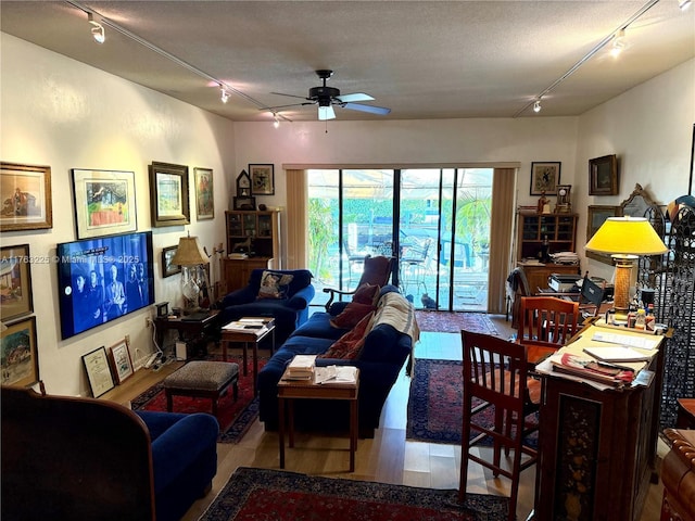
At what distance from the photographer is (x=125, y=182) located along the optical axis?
449 cm

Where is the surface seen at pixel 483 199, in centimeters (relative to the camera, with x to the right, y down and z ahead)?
(208, -94, 692)

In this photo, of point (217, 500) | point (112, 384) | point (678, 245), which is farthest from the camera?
point (112, 384)

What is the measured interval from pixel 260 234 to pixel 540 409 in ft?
17.6

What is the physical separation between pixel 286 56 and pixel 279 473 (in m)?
3.11

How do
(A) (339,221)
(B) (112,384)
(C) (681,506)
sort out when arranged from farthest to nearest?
(A) (339,221) → (B) (112,384) → (C) (681,506)

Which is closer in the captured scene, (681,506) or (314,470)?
(681,506)

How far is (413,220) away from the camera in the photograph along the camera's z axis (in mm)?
7094

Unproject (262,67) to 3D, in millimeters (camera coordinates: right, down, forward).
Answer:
(-745, -1684, 3953)

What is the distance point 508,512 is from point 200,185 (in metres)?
5.12

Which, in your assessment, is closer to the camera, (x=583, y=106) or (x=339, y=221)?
(x=583, y=106)

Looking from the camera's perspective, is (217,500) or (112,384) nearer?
(217,500)

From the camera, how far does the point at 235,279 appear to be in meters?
6.81

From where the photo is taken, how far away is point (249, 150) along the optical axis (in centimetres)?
716

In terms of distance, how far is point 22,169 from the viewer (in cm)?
325

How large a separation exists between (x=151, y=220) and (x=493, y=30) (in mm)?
3819

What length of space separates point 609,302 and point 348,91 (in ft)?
11.2

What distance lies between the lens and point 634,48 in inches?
135

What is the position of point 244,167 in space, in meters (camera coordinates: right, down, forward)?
(-1.64, -1.48, 7.21)

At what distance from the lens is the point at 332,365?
11.5 feet

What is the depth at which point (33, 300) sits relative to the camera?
3.40 m

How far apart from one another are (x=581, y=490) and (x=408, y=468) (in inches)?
46.2

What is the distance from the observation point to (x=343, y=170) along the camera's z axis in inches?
280
